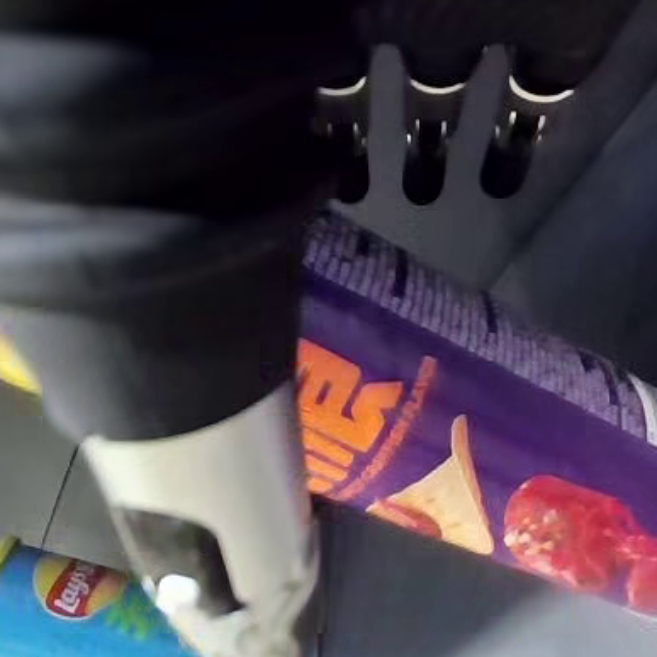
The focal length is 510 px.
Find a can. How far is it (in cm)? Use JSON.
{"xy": [457, 423], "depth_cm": 11.4}
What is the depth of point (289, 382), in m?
0.072
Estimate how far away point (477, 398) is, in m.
0.116
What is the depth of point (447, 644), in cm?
24.4
